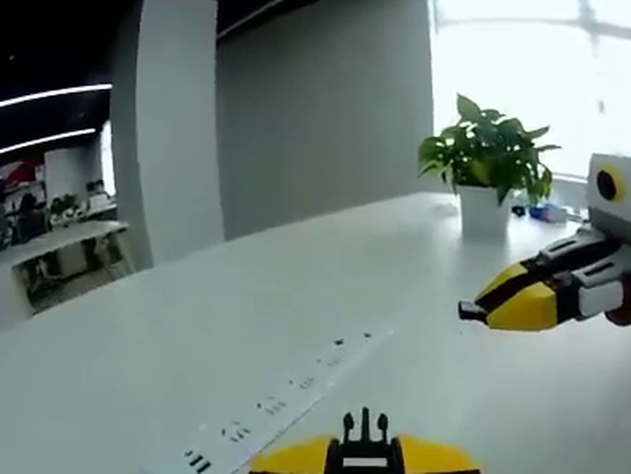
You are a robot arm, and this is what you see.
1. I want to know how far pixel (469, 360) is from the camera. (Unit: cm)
30.4 cm
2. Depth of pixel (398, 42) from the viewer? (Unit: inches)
84.8 in
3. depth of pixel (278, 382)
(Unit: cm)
30.5 cm
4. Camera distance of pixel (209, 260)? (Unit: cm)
76.9 cm
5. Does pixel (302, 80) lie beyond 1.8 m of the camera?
yes
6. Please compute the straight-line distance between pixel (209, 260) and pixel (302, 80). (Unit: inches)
94.1 in
